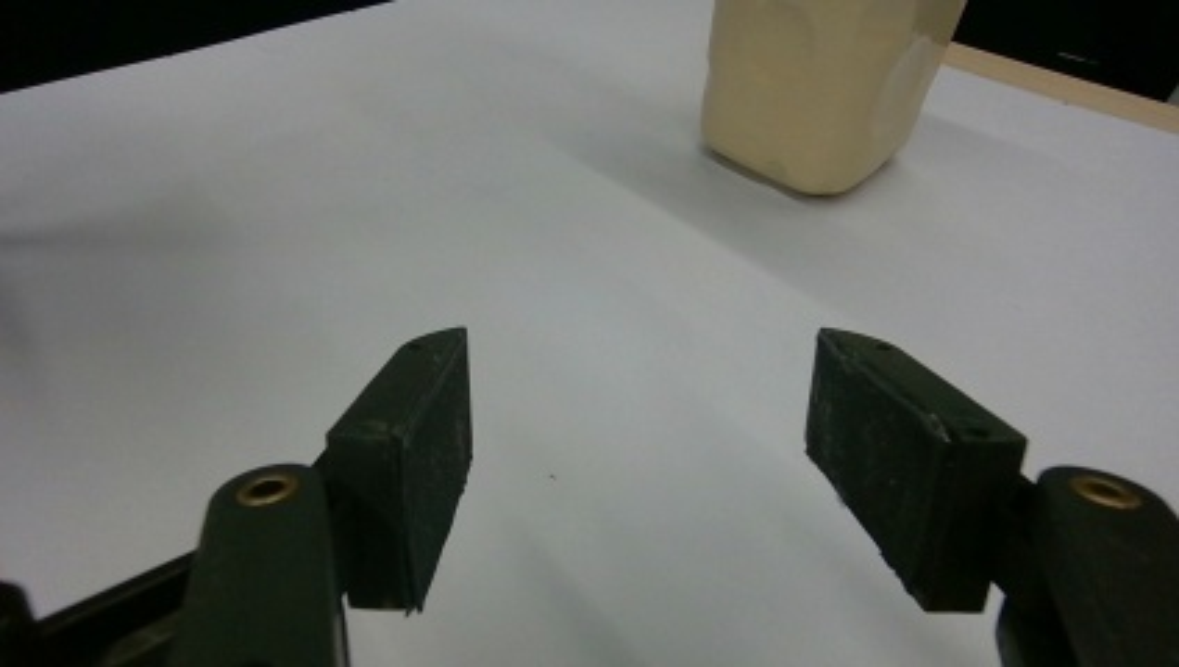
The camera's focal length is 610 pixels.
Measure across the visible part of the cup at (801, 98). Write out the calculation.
True size ≈ 9.3 cm
Edge pixels: (704, 98), (924, 98)
Apparent size = 924 − 704 = 220 px
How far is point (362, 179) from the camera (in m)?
0.288
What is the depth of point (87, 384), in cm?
20.0
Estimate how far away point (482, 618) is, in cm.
14.8
